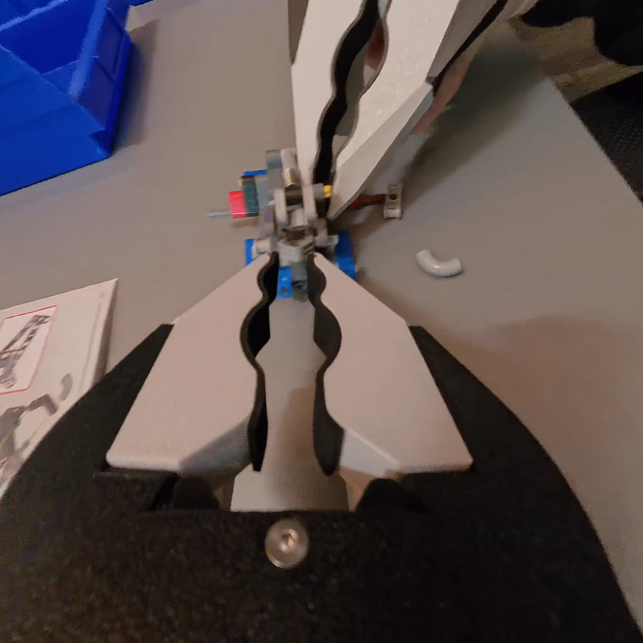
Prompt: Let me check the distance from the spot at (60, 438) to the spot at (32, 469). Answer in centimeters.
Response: 0.6 centimeters

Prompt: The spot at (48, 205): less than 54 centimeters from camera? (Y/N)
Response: Y

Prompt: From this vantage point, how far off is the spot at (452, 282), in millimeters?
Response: 180 millimeters

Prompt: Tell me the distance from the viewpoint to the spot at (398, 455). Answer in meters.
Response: 0.069 meters

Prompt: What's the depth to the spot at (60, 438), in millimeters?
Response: 65 millimeters

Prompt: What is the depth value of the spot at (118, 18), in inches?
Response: 11.7 inches

